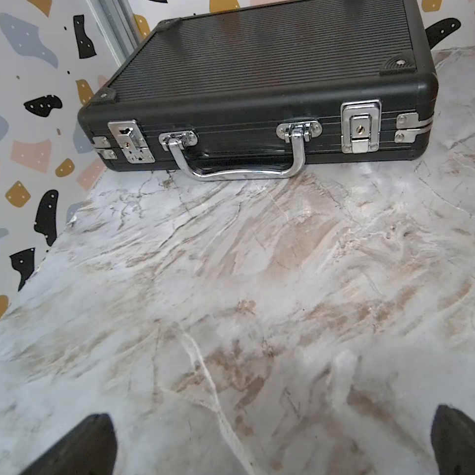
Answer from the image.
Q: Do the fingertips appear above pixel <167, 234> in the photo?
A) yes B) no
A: B
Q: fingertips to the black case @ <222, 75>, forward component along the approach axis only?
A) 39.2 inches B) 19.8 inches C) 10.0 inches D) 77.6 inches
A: C
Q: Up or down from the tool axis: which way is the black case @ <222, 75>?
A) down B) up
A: B
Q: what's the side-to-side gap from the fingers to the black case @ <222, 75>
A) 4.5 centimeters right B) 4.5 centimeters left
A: B
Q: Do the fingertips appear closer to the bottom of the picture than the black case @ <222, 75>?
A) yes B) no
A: A
